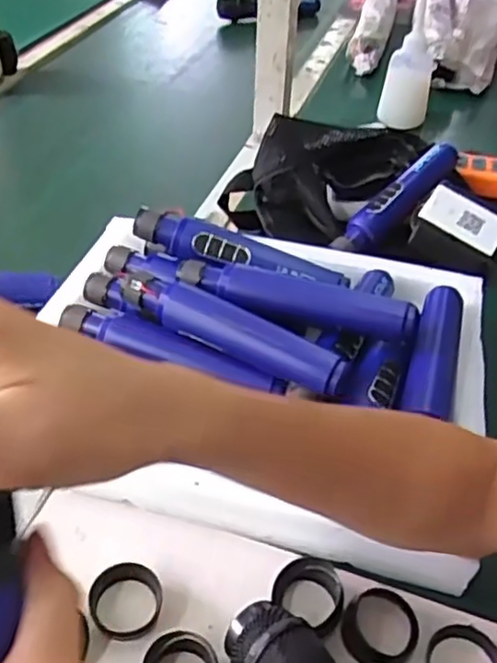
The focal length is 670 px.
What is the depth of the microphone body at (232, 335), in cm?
50.5
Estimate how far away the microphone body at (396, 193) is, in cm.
69.0
